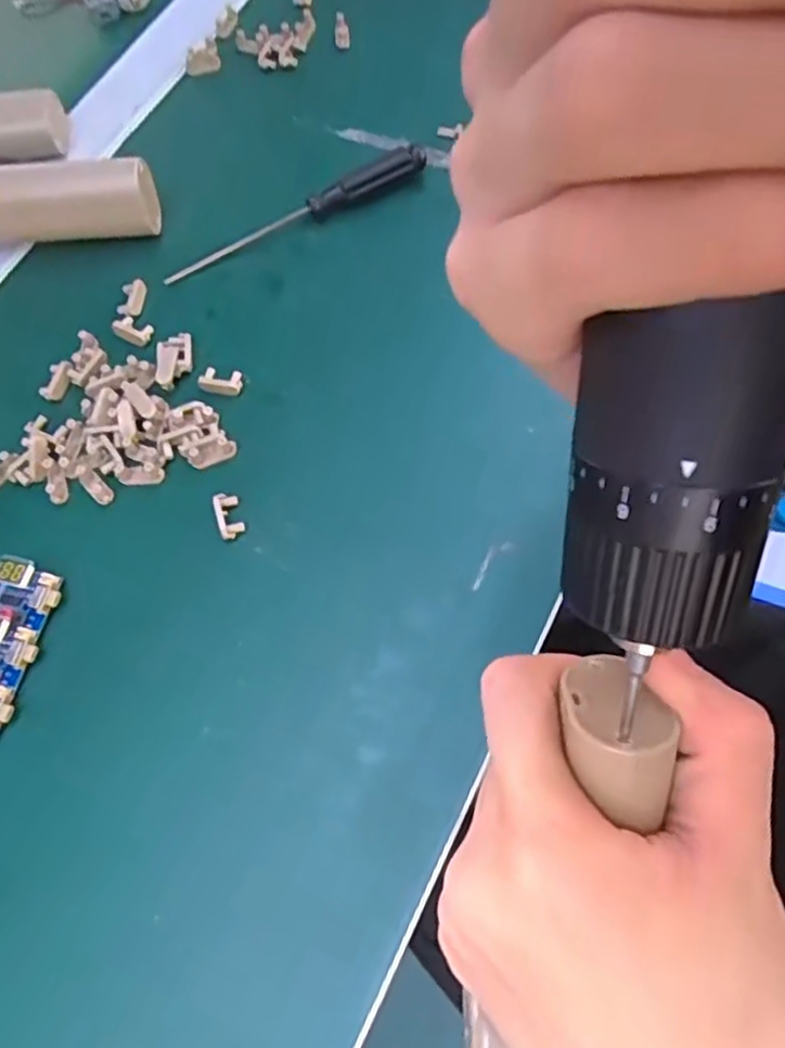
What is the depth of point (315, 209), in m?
0.329
